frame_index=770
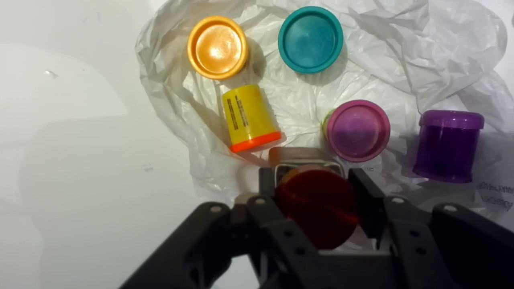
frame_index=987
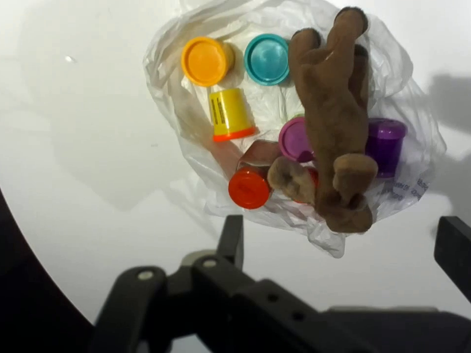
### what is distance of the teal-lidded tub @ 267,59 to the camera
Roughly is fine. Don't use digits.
thirty-seven centimetres

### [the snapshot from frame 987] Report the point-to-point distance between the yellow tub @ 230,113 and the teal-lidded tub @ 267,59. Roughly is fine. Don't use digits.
eight centimetres

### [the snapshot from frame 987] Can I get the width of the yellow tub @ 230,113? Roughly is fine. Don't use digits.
four centimetres

